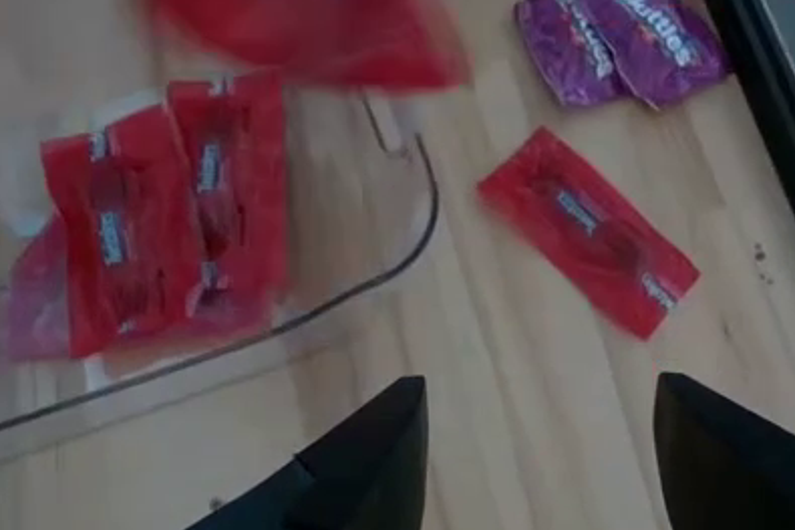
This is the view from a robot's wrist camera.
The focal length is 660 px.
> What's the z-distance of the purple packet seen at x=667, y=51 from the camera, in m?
I'd estimate 0.359 m.
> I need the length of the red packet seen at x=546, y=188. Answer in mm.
It's 109 mm long.
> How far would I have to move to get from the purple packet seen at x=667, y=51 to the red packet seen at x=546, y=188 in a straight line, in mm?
Close to 111 mm.
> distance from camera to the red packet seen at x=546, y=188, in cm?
I'd estimate 32.9 cm.
